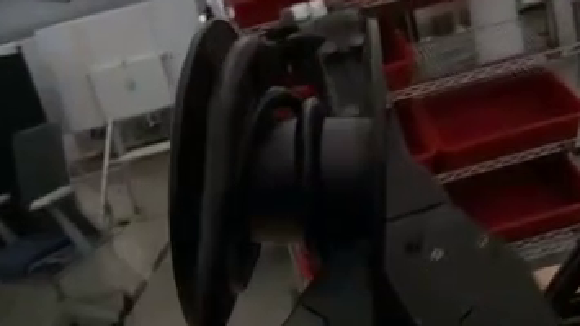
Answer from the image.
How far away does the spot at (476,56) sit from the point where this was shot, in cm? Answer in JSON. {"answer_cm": 200.2}
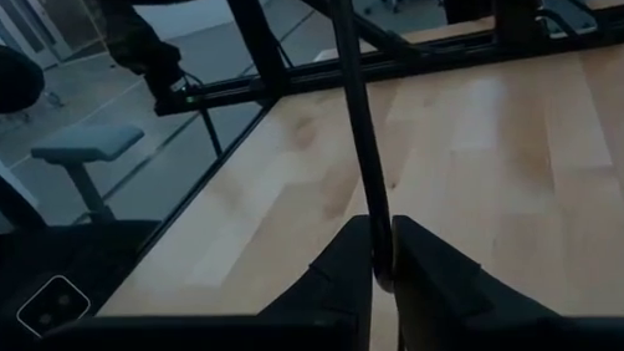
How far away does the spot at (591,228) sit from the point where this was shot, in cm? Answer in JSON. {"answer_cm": 25.8}
